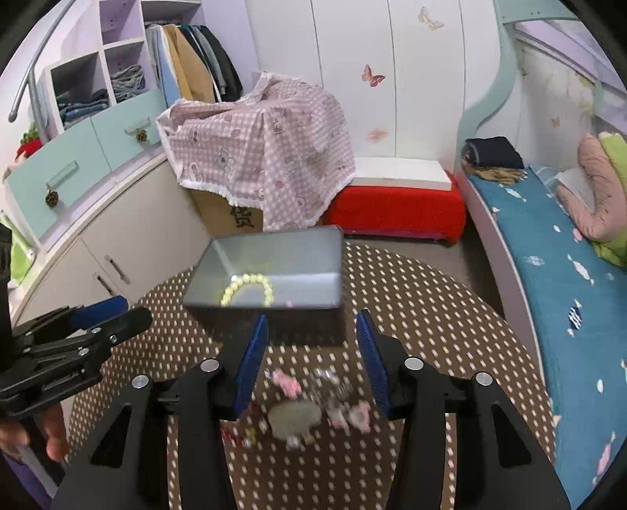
Q: From where this photo was taken, how far away is the pink charm at (288, 382)? Round it. Tell me briefly.
A: The camera is 7 inches from the pink charm at (288, 382).
Q: The spot at pixel (310, 358) — depth? Round it. Tell me briefly.
A: Around 8 inches.
Q: From where this photo was taken, how far away is the spot at pixel (242, 236)? Round it. Tell me briefly.
A: 10 inches from the camera.
Q: Which is the more distant of the spot at pixel (432, 233) and the pale green flat stone at (294, 417)? Tell me briefly.
A: It would be the spot at pixel (432, 233).
